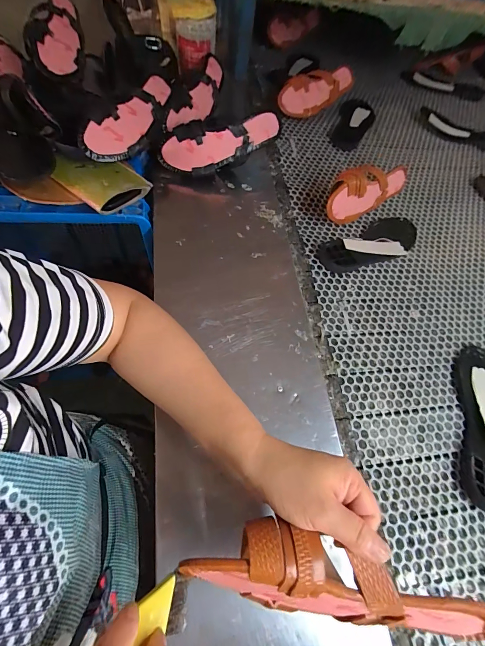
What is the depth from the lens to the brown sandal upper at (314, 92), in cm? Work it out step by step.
Opposite edges: (277, 102), (353, 82)
True size parallel to the image plane ≈ 19.9 cm
Size in pixels = √((353 − 277)² + (102 − 82)²) = 79 px
Focal length ≈ 320 px
Depth = focal length × true size / size in pixels = 320 × 19.9 / 79 = 80.6 cm
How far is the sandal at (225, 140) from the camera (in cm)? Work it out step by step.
Opposite edges: (157, 154), (276, 137)
True size parallel to the image plane ≈ 23.0 cm
Size in pixels = √((276 − 157)² + (154 − 137)²) = 120 px
Depth = focal length × true size / size in pixels = 320 × 23.0 / 120 = 61.3 cm
